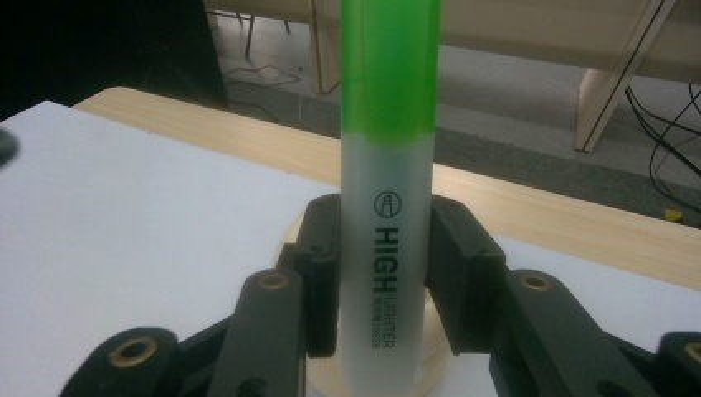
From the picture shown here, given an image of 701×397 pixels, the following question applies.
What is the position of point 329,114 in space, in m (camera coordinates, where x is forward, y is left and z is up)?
(1.675, 0.093, 0.387)

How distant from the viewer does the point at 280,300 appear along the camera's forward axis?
64 millimetres

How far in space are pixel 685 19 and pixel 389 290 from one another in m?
1.527

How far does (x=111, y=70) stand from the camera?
1.247 metres

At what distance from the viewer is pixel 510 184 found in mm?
385

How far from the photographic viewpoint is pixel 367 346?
0.310 feet

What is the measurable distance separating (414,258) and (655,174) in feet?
5.601

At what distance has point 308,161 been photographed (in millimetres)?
422

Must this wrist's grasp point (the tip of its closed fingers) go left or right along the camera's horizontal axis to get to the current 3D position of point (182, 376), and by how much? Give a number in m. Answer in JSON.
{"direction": "left", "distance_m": 0.037}

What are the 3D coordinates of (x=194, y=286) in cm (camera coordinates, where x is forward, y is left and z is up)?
(28.2, 12.3, -7.0)

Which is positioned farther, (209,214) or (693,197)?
(693,197)

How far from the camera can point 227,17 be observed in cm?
252.5

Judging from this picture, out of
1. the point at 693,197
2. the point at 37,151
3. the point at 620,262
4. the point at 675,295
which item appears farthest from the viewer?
the point at 693,197

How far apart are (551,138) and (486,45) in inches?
19.38

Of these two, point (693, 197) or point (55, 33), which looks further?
point (693, 197)

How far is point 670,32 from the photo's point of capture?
1.120 meters

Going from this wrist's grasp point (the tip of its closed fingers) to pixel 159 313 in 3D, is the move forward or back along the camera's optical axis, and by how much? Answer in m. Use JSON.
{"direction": "forward", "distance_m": 0.154}

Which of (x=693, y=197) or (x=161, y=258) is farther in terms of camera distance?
(x=693, y=197)

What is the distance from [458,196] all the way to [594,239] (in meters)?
0.128

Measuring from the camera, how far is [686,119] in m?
1.587

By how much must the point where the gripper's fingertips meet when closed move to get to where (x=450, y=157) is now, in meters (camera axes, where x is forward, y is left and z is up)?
(1.334, -0.396, 0.168)

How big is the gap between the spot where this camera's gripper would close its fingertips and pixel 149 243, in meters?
0.276

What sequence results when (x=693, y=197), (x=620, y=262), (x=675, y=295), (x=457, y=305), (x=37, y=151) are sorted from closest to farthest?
(x=457, y=305), (x=675, y=295), (x=620, y=262), (x=37, y=151), (x=693, y=197)

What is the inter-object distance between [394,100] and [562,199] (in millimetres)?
358

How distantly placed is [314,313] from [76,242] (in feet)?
1.117

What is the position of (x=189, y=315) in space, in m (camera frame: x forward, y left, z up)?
(0.264, 0.119, -0.086)

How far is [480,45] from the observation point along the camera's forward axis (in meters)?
1.385
